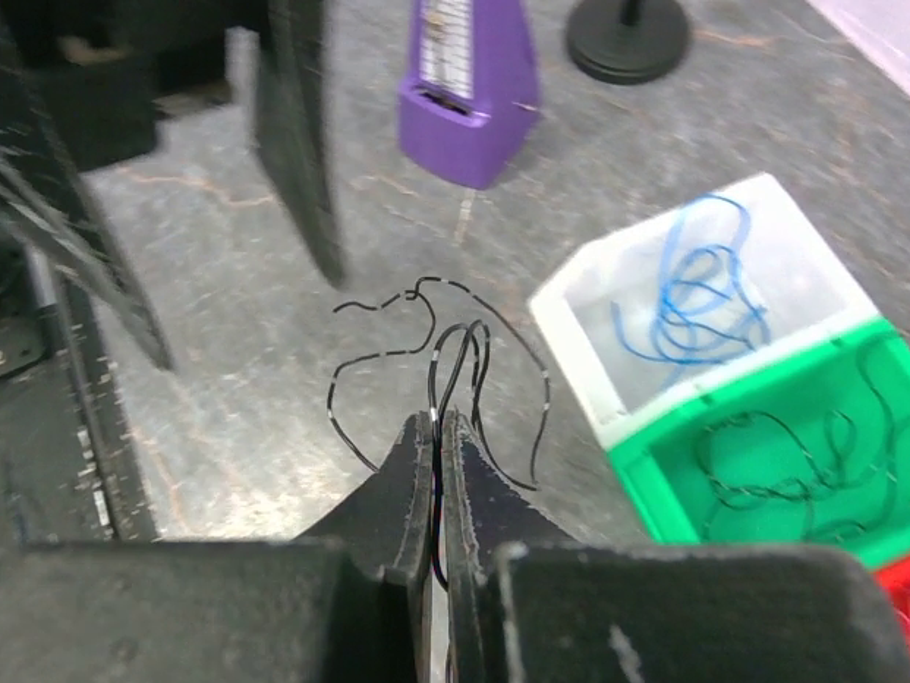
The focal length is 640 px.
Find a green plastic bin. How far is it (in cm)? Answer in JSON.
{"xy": [718, 475], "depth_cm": 42.8}
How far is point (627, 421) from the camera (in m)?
0.400
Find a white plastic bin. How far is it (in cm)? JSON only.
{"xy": [692, 299], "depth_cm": 48.0}
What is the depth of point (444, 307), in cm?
49.9
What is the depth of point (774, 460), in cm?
42.8
